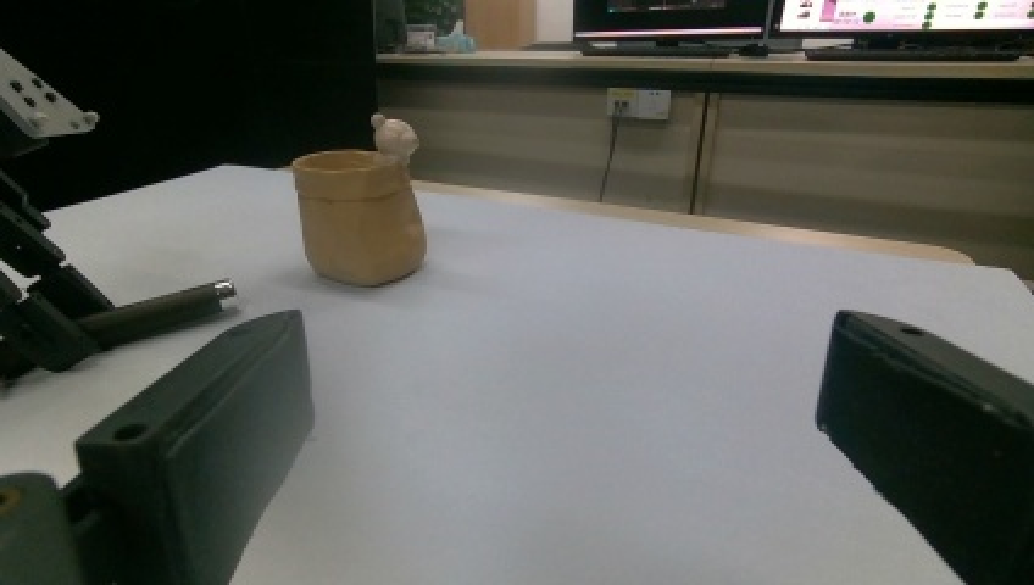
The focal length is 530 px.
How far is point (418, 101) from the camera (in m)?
1.734
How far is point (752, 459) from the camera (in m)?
0.211
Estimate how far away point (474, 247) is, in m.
0.416
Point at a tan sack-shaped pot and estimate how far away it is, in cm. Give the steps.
Position in the image: (364, 237)
Edge pixels: (303, 225), (417, 208)
Size in the image = sqrt((417 - 303)^2 + (225 - 208)^2) = 115 px
Real size: about 7.5 cm
Distance from the camera = focal length * real size / size in the image = 530 * 7.5 / 115 = 34.6 cm
